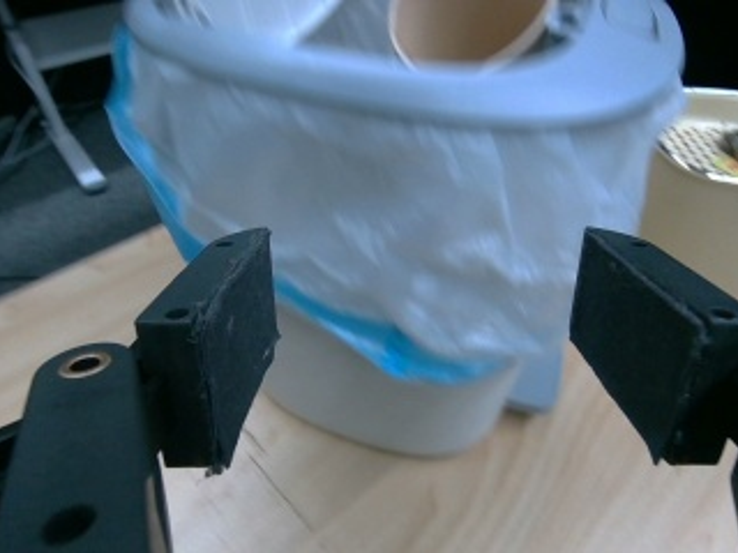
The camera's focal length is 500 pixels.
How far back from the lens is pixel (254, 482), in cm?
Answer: From the lens, pixel (254, 482) is about 30.7 cm away.
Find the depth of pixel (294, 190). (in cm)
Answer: Relative to the camera, pixel (294, 190) sits at a depth of 17.2 cm.
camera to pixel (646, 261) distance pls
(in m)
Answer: The camera is separated from pixel (646, 261) by 0.087 m.
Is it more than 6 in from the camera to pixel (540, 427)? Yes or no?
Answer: yes
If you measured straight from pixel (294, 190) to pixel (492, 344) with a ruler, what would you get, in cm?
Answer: Straight-line distance, pixel (294, 190) to pixel (492, 344): 9.3 cm.
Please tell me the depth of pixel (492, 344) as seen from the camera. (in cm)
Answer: Pixel (492, 344) sits 18.9 cm from the camera.
